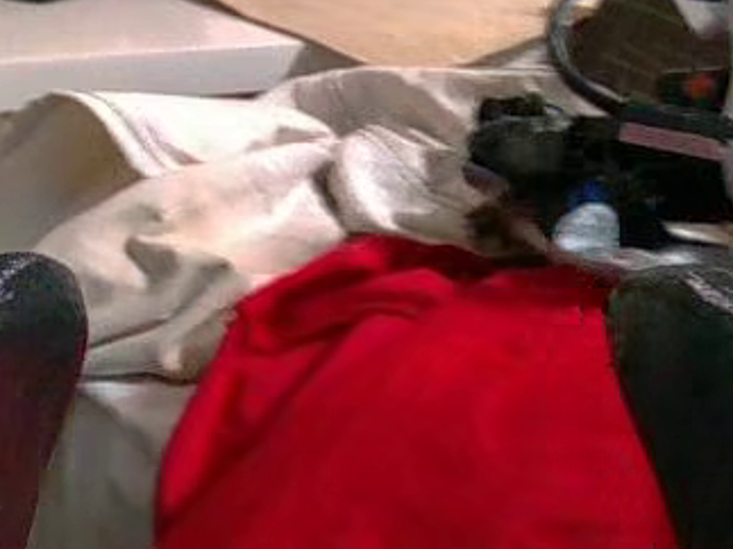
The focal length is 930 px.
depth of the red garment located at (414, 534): 24cm
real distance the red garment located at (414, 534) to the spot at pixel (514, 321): 10cm
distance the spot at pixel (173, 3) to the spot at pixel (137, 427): 50cm
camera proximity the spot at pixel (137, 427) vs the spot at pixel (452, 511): The spot at pixel (452, 511)
